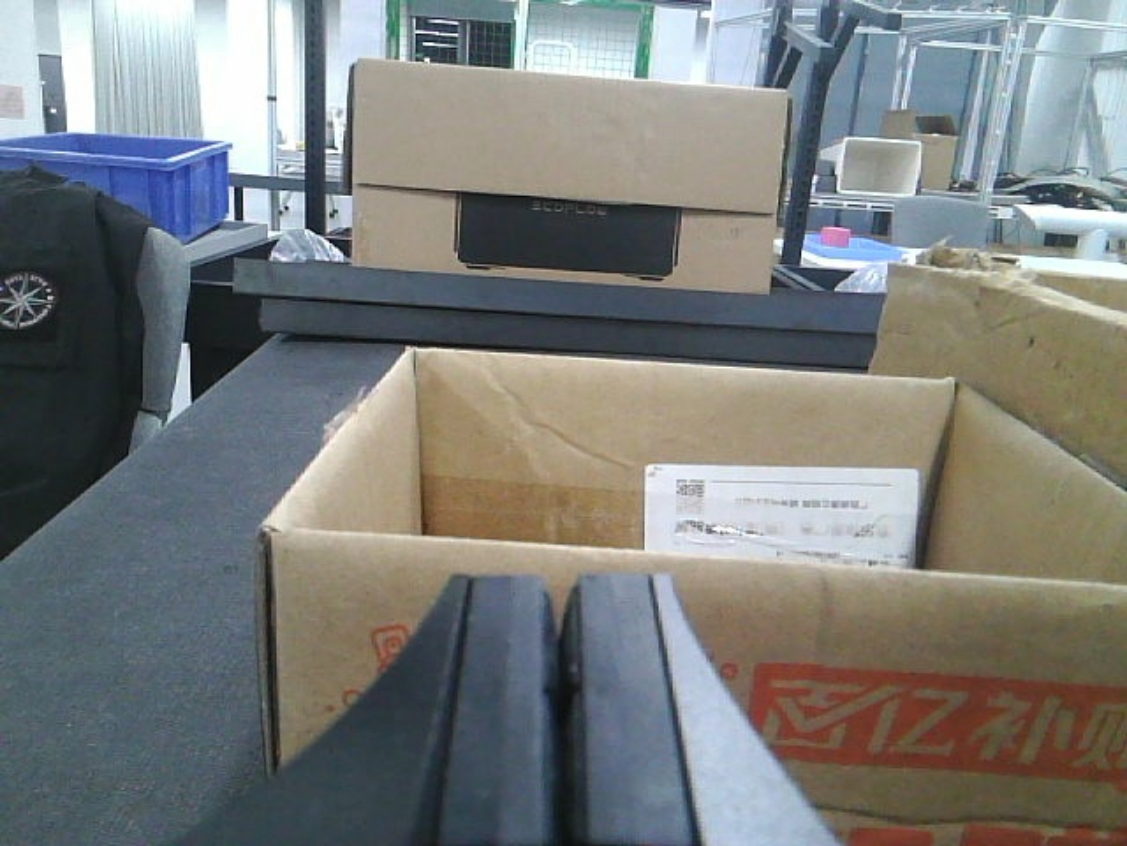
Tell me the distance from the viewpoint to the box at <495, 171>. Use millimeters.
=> 934 millimeters.
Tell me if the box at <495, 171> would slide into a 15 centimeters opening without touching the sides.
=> No.
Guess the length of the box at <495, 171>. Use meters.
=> 0.468 meters.
